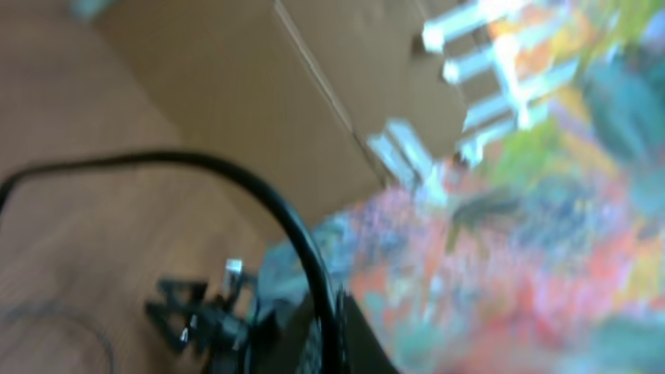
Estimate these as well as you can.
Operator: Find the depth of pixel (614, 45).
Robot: Around 0.860m
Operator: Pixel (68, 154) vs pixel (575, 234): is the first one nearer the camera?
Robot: Yes
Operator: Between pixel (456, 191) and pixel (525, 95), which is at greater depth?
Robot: Pixel (456, 191)
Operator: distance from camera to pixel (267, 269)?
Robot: Around 1.208m
